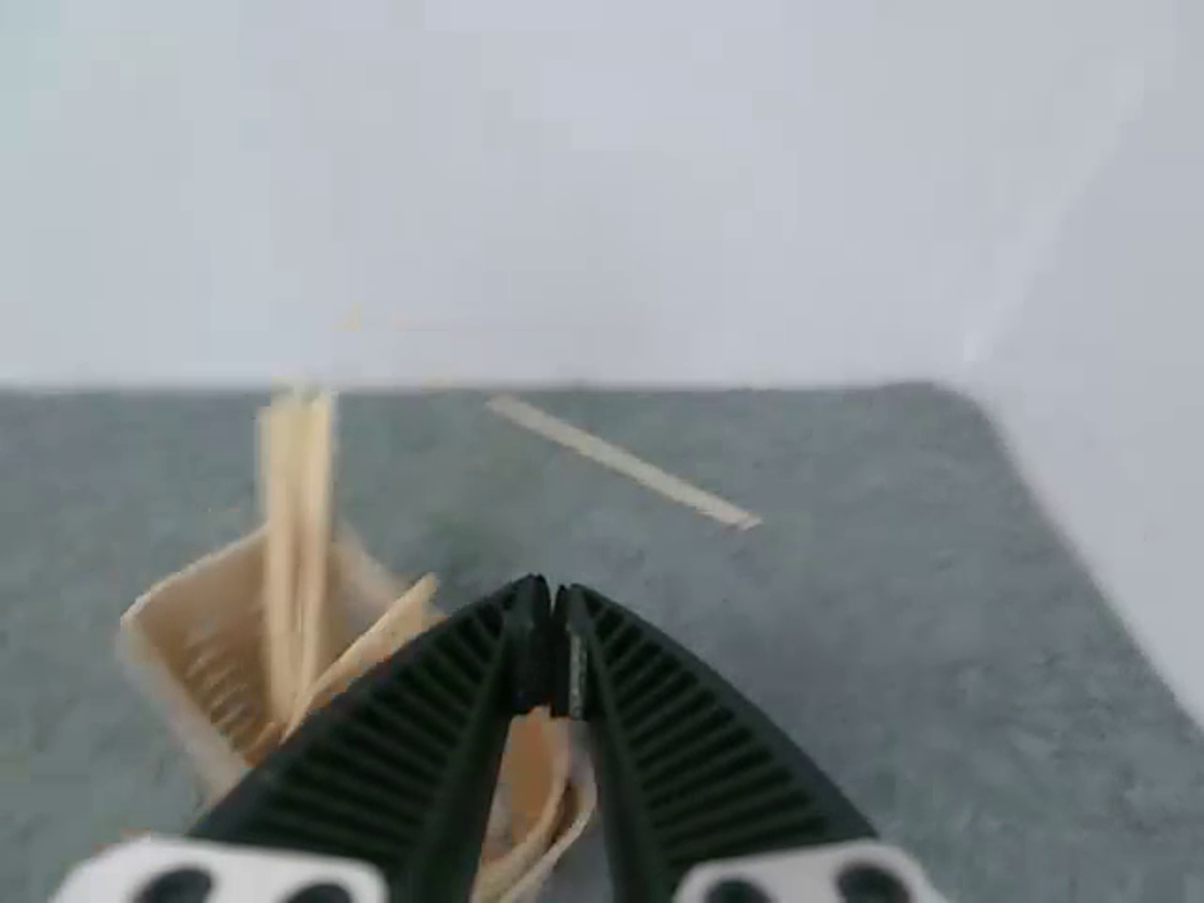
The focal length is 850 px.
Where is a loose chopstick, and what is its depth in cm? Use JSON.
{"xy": [621, 461], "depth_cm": 57.3}
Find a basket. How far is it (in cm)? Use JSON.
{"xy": [189, 659], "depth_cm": 28.9}
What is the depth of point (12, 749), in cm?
38.2
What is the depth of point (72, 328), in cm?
49.1
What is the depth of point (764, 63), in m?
0.472
